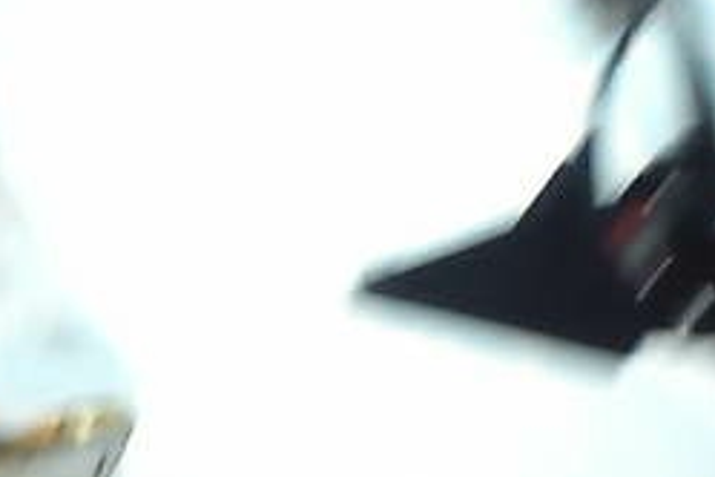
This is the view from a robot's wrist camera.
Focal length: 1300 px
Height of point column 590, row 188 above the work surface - 7.8 in
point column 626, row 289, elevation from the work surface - 7.4 in
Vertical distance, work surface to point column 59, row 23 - 0.0 in
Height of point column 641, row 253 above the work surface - 7.8 in
